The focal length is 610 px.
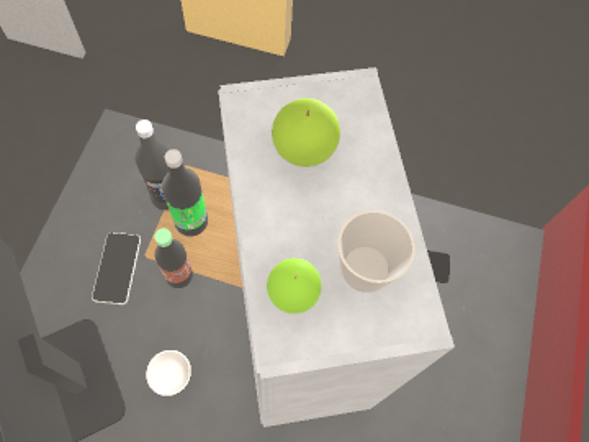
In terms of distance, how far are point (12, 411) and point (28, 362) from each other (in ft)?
0.484

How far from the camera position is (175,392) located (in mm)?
1210

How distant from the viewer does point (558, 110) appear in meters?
2.601

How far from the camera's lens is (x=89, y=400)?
121.0 cm

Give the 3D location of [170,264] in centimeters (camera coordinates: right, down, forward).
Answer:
(-23.9, 8.3, 117.9)

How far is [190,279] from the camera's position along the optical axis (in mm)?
1310

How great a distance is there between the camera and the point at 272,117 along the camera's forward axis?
31.03 inches

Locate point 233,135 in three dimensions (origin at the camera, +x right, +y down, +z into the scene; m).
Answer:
(-0.079, -0.111, 0.775)

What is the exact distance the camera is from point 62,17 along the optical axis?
236.4 centimetres

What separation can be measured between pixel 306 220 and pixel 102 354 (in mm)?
706

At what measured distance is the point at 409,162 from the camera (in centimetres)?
247.0

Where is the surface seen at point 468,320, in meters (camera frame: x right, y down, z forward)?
(0.372, 0.209, 1.315)

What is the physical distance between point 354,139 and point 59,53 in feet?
7.329

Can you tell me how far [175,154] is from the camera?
1.100 meters

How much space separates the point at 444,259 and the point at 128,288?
69.0 centimetres

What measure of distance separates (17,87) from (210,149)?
151.2 centimetres

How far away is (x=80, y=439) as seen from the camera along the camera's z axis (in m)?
1.183
